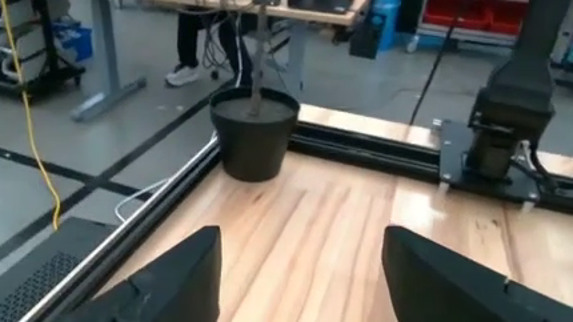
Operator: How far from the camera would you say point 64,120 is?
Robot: The camera is 2480 mm from point 64,120.
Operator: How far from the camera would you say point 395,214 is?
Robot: The camera is 550 mm from point 395,214.
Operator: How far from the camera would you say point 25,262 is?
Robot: The camera is 630 mm from point 25,262.
